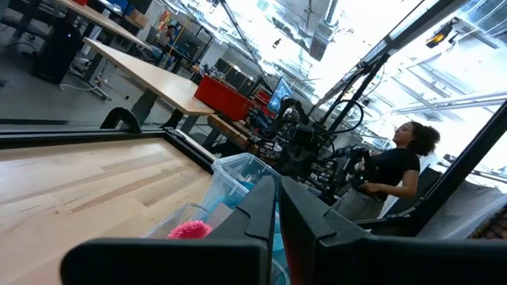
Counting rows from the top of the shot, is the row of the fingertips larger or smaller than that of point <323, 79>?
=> Larger.
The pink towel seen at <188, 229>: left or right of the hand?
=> Left.
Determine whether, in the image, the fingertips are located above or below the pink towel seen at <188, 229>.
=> Above.
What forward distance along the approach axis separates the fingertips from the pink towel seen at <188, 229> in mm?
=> 95mm.
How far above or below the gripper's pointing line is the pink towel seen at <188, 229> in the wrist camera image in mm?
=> Down by 96mm.
